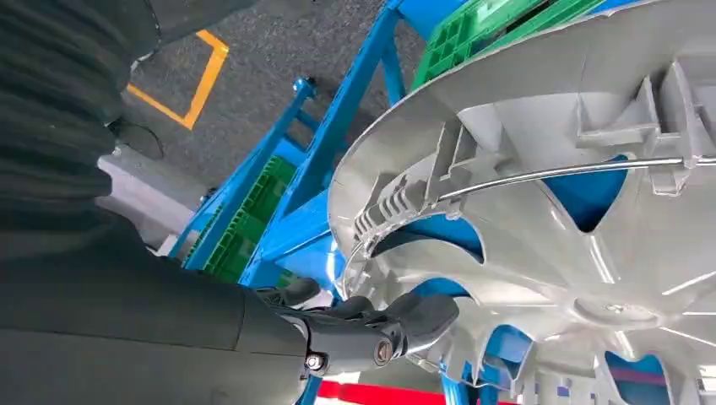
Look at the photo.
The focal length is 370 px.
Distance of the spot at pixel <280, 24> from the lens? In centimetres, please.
The spot at pixel <280, 24> sits about 96.4 centimetres away.
